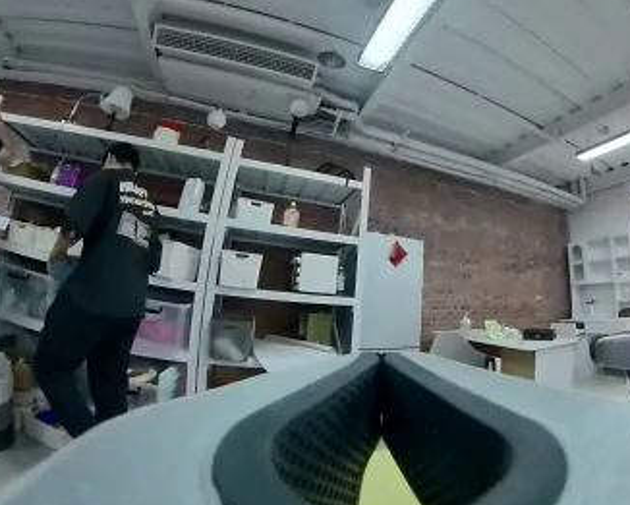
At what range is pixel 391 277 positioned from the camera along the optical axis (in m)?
2.097

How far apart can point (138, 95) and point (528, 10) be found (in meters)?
3.221

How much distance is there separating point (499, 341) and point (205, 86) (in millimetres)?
3116

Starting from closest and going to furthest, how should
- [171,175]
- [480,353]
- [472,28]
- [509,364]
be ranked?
[472,28] → [509,364] → [480,353] → [171,175]

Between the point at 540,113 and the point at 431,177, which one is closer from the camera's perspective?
the point at 540,113

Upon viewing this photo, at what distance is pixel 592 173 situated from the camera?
2.991 meters

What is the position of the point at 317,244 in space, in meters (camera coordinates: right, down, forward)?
(0.020, -0.058, 2.260)

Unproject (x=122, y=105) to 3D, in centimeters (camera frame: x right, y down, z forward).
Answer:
(-139.8, -96.7, 179.8)

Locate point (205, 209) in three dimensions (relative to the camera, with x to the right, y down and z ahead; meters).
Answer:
(-0.874, -0.322, 2.321)

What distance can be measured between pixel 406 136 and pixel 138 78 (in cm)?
259.9

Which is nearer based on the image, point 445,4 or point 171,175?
point 445,4

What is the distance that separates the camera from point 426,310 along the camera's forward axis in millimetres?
2830

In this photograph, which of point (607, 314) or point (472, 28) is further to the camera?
point (607, 314)

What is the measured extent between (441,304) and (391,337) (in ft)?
3.730

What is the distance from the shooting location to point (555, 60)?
1482 millimetres

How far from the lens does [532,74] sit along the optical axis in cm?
170.6

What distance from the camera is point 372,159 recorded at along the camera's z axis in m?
2.882

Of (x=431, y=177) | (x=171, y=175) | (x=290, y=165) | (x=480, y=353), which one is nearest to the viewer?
(x=480, y=353)

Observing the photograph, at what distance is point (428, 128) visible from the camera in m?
2.857

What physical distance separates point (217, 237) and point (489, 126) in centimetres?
285.1

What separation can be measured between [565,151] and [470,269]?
2012 millimetres

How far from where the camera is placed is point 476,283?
3020 mm

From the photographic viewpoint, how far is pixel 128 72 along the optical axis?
233.1cm
